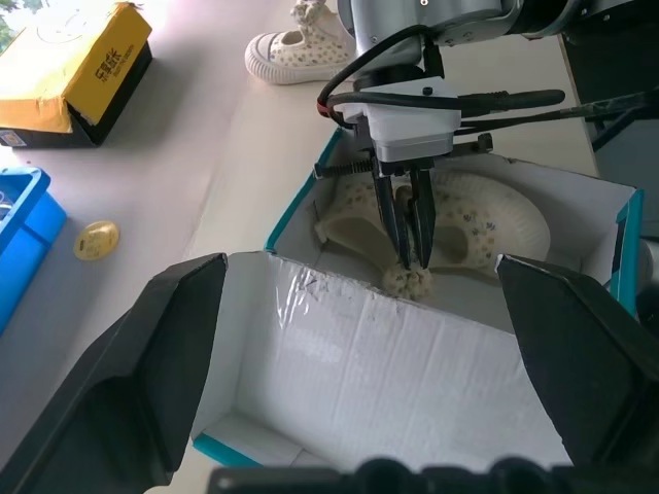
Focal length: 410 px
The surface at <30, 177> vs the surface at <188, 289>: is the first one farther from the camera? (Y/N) Y
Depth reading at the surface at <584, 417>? 7.0cm, roughly.
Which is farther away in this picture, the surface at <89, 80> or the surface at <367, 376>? The surface at <89, 80> is farther.
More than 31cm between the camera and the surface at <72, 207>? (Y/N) Y
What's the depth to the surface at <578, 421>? 7.1cm or so.
